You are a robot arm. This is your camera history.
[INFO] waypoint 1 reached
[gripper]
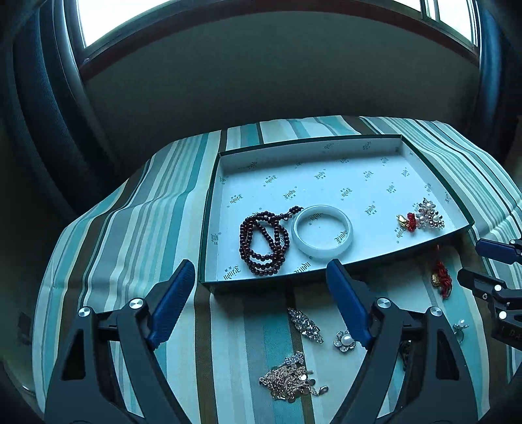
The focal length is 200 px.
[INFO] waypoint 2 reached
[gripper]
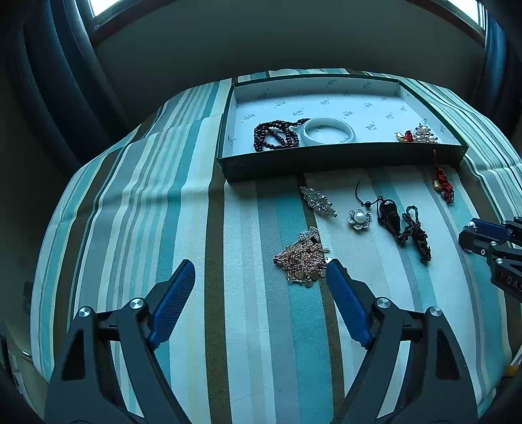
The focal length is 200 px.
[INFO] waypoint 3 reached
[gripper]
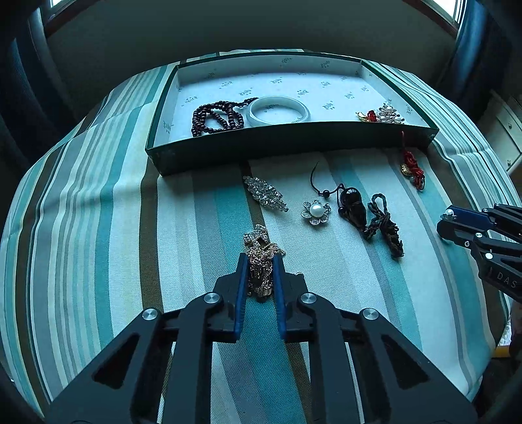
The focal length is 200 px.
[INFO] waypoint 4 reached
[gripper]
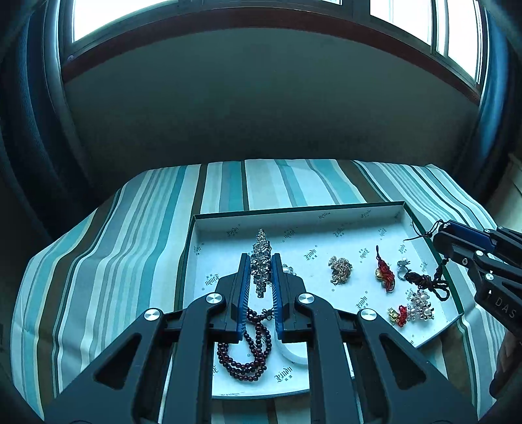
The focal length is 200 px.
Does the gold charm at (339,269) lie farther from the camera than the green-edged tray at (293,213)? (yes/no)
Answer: no
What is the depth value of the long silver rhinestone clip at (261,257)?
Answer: 124 mm
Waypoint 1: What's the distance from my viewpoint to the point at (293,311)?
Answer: 162 mm
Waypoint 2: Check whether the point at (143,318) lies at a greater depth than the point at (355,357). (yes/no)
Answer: no
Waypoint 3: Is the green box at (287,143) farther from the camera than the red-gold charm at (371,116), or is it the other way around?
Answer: the red-gold charm
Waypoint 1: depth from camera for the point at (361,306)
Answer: 71 mm
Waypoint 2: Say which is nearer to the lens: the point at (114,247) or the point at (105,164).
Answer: the point at (114,247)
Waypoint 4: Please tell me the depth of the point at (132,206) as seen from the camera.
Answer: 340 mm
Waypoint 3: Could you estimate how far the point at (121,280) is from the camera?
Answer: 119 mm
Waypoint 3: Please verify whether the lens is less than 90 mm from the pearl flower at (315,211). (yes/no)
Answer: no
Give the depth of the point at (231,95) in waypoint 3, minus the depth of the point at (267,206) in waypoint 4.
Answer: -87 mm
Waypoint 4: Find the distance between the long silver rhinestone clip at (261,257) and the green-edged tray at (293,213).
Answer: 151 mm
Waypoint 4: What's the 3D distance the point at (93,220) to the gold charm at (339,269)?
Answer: 489 mm
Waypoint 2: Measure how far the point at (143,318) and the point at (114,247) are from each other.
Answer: 176 mm
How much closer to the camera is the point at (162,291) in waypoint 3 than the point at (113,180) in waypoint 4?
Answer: 530 mm
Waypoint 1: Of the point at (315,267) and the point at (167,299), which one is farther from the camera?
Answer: the point at (315,267)
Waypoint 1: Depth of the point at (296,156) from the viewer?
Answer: 311 mm
